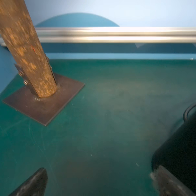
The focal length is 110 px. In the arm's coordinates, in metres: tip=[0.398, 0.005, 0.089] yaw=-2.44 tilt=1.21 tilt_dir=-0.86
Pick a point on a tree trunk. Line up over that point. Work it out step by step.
Tree trunk: pixel (22, 47)
Spot straight below the gripper: (102, 179)
Error right in the image ~ -0.129 m
Error up in the image ~ 0.151 m
Image right, in the arm's axes = (cos(yaw), sin(yaw)) = (cos(-2.44), sin(-2.44)) = (-0.764, -0.645)
Image up, in the arm's axes = (-sin(yaw), cos(yaw)) = (0.645, -0.764)
Move = error right * image right + error up * image up = -0.129 * (-0.764, -0.645) + 0.151 * (0.645, -0.764) = (0.196, -0.032) m
Goal = tip + move = (0.398, 0.005) + (0.196, -0.032) = (0.594, -0.027) m
Distance to move = sqrt(0.196**2 + (-0.032)**2) = 0.199 m
Lined up already (within 0.02 m)? 0.199 >= 0.02, so no
